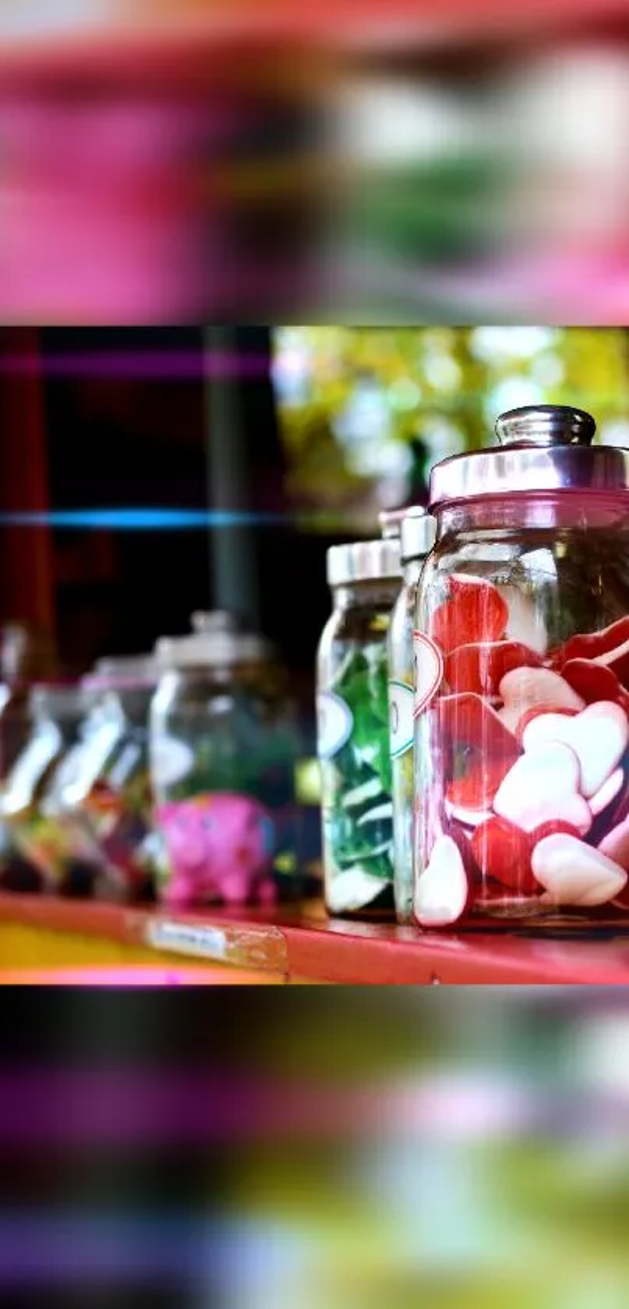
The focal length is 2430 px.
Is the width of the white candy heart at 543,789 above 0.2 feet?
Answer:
no
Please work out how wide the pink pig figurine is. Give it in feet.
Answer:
About 0.3 feet, judging by the image.
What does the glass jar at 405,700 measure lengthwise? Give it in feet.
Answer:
About 0.7 feet.
